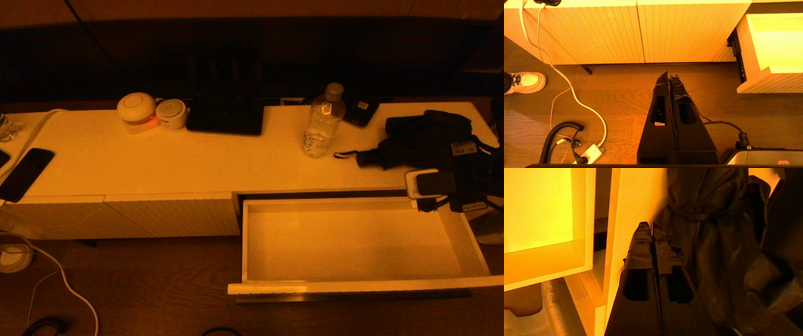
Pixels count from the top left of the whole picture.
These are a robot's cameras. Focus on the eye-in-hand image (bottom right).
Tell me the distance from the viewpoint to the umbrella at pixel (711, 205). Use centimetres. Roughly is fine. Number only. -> 21
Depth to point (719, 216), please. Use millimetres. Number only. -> 220
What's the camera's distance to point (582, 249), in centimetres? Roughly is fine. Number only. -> 33
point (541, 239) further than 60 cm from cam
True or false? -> false
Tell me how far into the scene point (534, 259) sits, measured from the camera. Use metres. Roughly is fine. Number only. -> 0.33
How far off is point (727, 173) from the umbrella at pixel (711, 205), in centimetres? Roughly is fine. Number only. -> 3
